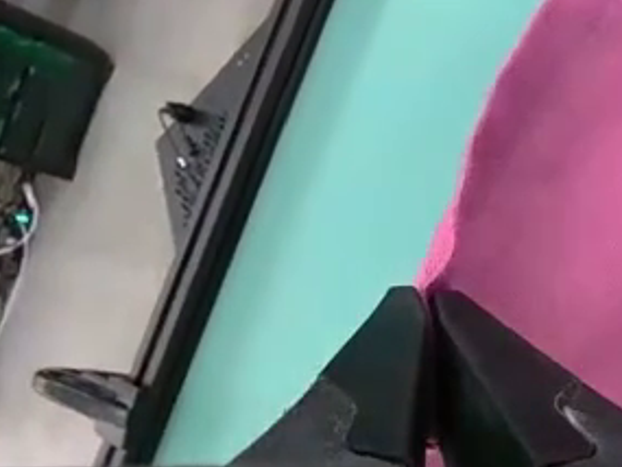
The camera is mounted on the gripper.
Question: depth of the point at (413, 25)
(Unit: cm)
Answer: 26.3 cm

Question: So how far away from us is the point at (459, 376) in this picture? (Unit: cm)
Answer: 8.3 cm

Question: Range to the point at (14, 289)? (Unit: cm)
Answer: 250.3 cm

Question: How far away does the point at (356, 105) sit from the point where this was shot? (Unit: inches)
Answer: 10.9 in

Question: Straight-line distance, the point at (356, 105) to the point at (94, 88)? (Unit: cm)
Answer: 222.6 cm

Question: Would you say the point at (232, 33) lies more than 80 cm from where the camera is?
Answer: yes

